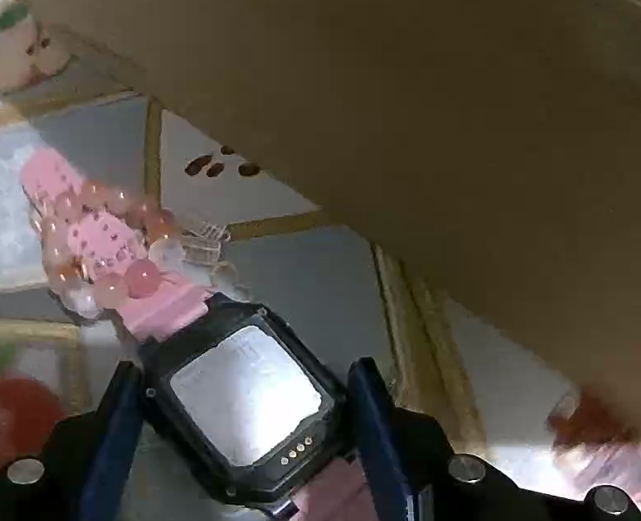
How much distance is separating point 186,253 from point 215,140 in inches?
1.68

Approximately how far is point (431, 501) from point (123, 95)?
0.563 feet

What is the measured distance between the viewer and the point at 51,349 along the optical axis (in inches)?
5.20

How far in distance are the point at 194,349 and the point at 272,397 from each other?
21 millimetres

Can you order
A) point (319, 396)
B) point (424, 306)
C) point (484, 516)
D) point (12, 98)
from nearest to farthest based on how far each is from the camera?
1. point (484, 516)
2. point (319, 396)
3. point (424, 306)
4. point (12, 98)

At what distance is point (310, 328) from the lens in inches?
5.12

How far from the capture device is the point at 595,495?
0.071 m

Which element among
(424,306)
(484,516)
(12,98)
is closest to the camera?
(484,516)

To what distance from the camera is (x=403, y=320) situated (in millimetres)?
129

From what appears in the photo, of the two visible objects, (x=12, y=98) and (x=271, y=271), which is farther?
(x=12, y=98)

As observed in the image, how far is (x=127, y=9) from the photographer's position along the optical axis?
12.6 cm

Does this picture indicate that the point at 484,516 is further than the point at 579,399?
No

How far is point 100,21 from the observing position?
0.143 m

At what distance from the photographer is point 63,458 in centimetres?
7.5

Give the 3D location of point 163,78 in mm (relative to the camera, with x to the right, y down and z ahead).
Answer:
(-49, -59, 149)

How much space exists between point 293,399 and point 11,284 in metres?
0.104

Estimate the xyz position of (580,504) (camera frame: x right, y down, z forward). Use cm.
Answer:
(4.8, 4.3, 7.3)

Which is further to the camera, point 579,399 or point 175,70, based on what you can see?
point 175,70

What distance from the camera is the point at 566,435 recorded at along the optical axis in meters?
0.112

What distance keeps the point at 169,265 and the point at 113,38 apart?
8.3 cm

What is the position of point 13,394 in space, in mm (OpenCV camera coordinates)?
(-91, 41, 127)

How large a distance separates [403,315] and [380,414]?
0.038m

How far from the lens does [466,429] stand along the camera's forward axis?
11.6 cm
